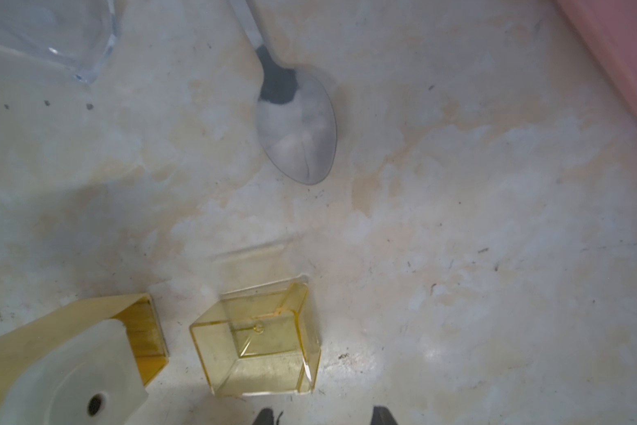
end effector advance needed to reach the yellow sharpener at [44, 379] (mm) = 6
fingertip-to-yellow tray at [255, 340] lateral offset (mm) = left by 45
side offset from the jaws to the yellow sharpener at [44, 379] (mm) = left by 103
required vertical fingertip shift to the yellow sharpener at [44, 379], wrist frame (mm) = up by 5
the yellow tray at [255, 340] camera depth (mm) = 174
